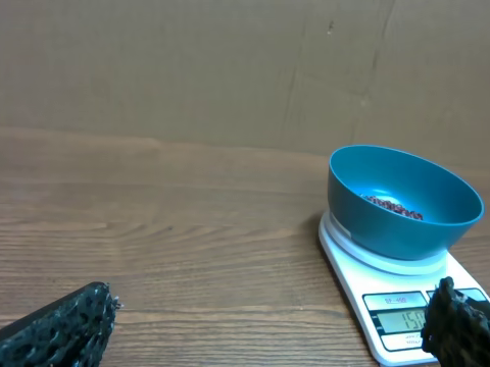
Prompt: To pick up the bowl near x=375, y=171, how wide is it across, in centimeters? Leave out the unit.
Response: 14.0

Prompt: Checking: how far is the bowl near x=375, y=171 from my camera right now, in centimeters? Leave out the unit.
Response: 44.2

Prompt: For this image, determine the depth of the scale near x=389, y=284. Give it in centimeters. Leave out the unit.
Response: 33.1

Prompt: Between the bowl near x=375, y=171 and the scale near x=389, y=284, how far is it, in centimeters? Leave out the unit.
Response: 16.3

